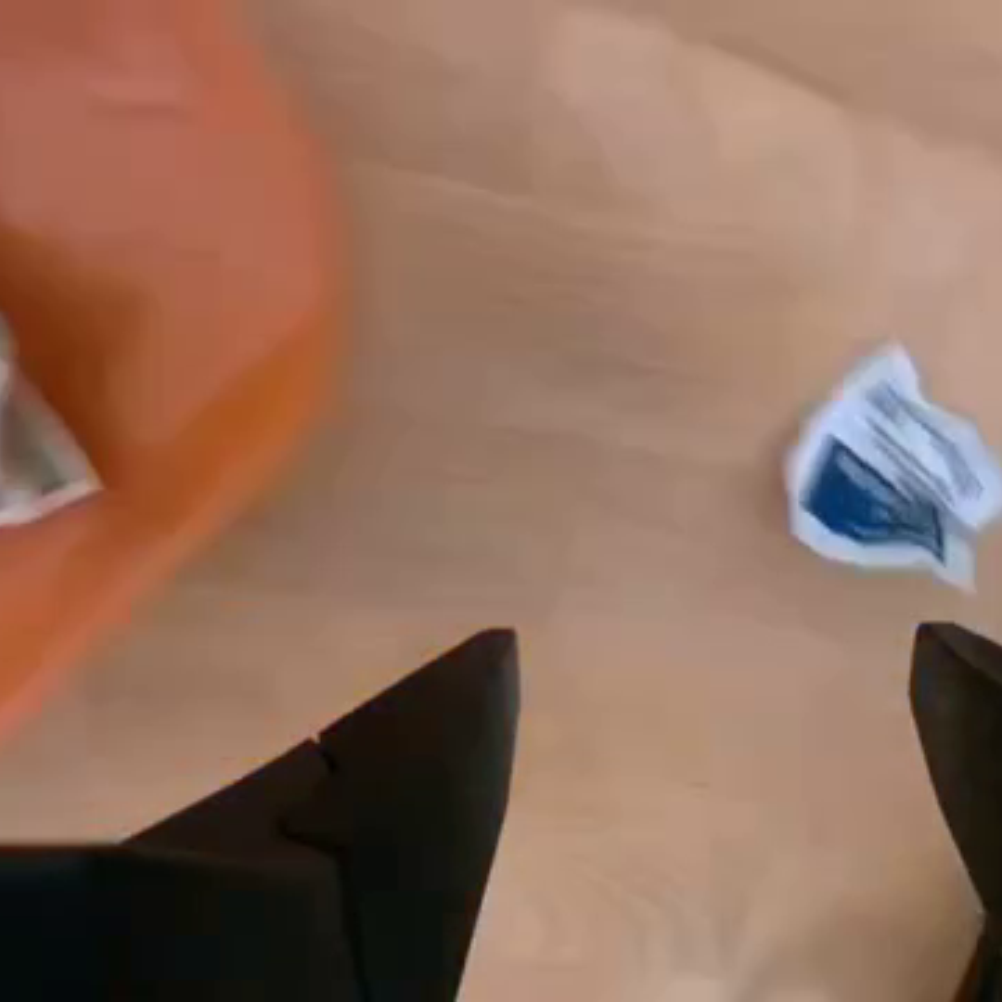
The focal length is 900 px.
Input: How far should the jaws open to grab the crumpled blue-marked packet located at (x=894, y=485), in centimetres? No need to be exact. Spell it out.
Output: five centimetres
Input: How far is the crumpled blue-marked packet located at (x=894, y=485) from where the picture was taken, in centimetres? No need to be exact. Spell it out.
Output: twenty centimetres
